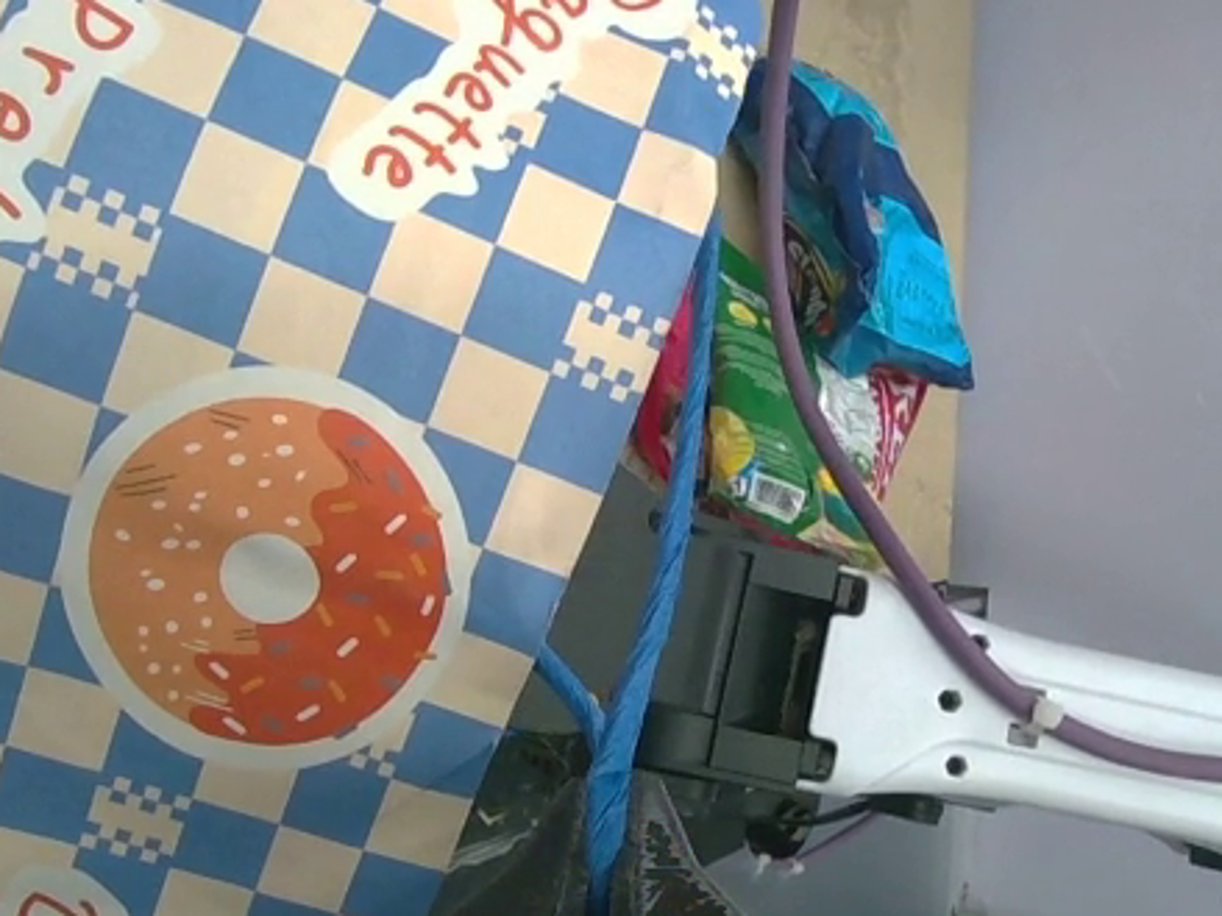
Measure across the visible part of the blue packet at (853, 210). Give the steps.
Real size ≈ 16.5 cm
Edge pixels: (821, 71), (890, 366)
Apparent size = √((890 − 821)² + (366 − 71)²) = 303 px
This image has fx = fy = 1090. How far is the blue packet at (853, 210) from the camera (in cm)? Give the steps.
Depth = focal length × real size / apparent size = 1090 × 16.5 / 303 = 59.4 cm
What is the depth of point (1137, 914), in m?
0.876
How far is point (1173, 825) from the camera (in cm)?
31.0
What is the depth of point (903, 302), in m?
0.636
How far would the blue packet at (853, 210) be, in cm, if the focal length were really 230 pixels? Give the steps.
Depth = focal length × real size / apparent size = 230 × 16.5 / 303 = 12.5 cm
